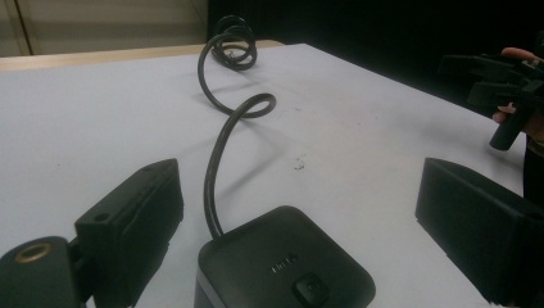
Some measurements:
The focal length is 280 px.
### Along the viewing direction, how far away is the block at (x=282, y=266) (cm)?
11.7 cm

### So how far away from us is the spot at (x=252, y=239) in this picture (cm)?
12.6 cm

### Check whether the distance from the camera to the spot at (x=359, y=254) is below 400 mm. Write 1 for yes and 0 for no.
1

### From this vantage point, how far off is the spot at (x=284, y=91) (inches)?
16.6 in

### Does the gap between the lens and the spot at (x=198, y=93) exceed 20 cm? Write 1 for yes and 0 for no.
1

